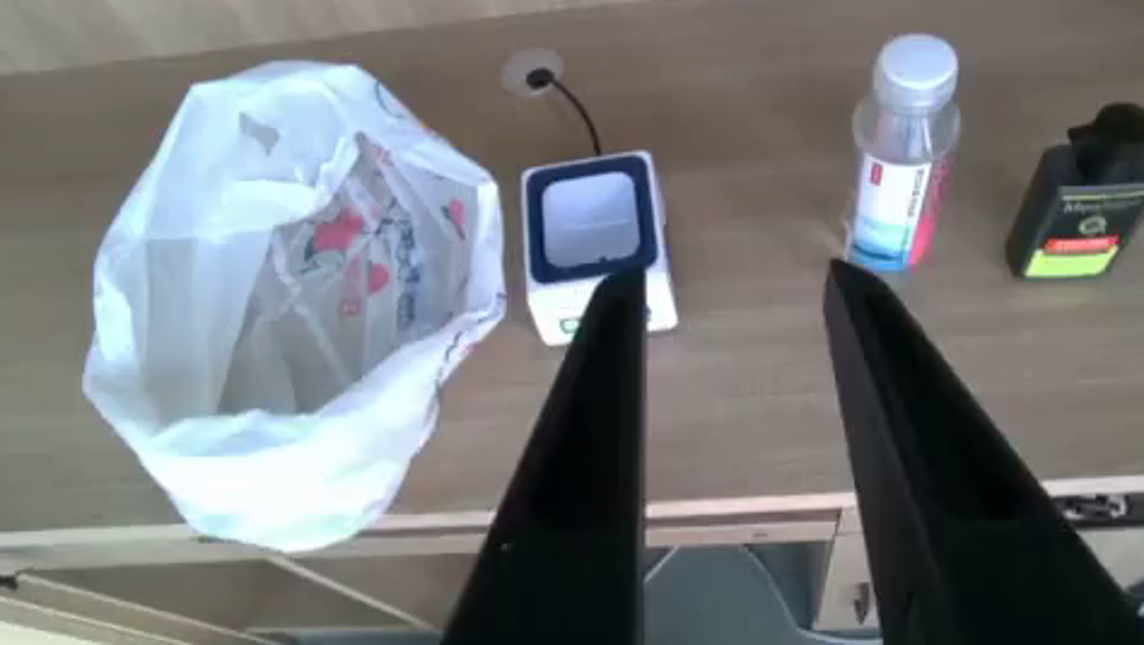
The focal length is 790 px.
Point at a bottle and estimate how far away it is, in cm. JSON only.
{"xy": [903, 114], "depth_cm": 40.7}
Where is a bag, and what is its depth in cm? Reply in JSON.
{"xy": [298, 274], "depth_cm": 61.1}
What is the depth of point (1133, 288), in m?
0.54
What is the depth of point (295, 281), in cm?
60.8
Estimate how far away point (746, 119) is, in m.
0.67
